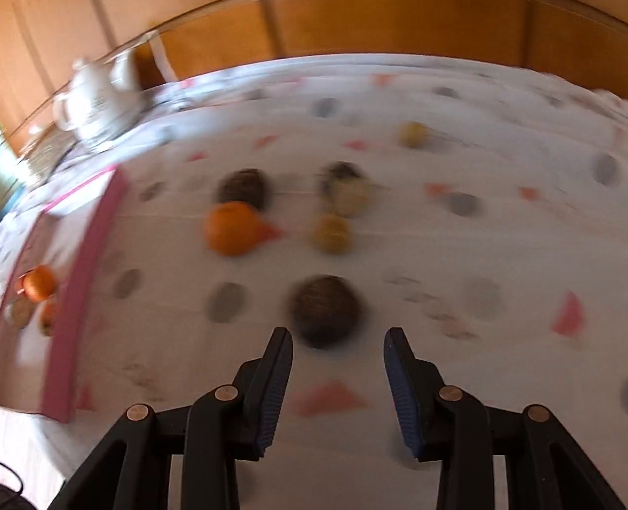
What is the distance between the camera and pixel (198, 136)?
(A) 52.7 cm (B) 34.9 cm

(B) 34.9 cm

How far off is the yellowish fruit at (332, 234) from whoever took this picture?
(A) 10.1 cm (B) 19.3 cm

(B) 19.3 cm

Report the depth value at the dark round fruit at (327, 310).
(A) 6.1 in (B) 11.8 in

(A) 6.1 in

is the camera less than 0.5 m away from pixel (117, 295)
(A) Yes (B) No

(A) Yes

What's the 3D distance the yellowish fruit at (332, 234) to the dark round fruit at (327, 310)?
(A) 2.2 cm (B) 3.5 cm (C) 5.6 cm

(C) 5.6 cm

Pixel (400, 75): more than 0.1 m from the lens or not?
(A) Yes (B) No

(A) Yes

